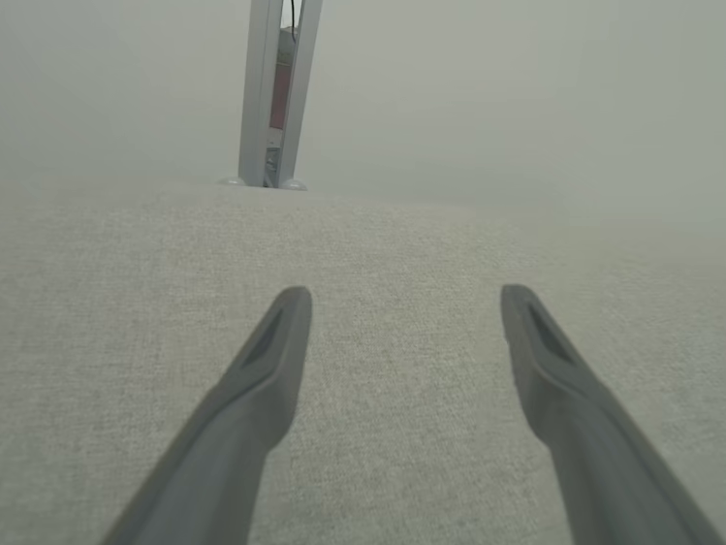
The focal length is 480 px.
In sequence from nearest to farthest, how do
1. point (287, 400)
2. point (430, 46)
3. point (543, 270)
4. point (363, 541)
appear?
point (287, 400) → point (363, 541) → point (543, 270) → point (430, 46)

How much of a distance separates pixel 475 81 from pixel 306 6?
0.220 meters

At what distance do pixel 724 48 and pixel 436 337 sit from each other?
28.59 inches

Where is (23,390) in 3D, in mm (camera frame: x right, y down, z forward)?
(-103, 36, 153)

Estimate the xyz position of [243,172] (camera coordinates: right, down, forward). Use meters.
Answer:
(-0.144, -0.122, 0.595)

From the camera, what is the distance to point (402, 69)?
1.848 ft

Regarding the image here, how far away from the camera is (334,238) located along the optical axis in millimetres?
276

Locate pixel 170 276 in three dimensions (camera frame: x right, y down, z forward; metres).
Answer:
(-0.083, 0.002, 0.214)

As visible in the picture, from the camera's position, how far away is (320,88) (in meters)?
0.560

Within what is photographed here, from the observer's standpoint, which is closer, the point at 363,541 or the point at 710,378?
the point at 363,541

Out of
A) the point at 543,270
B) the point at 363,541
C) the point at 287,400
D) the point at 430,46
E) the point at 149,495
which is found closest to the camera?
the point at 149,495

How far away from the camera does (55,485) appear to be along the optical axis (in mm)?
131

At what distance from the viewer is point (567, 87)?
61.3cm

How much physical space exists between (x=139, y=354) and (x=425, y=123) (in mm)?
513

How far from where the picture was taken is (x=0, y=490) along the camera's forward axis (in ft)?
0.418

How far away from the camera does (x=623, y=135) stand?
0.672 metres

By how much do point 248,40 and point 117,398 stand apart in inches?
17.85

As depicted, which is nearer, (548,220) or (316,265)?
(316,265)

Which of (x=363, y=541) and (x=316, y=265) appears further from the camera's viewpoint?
(x=316, y=265)

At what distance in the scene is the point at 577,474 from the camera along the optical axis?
0.065 m

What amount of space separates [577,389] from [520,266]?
0.743ft

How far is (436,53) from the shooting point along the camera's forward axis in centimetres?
55.9

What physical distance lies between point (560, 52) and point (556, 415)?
636 mm
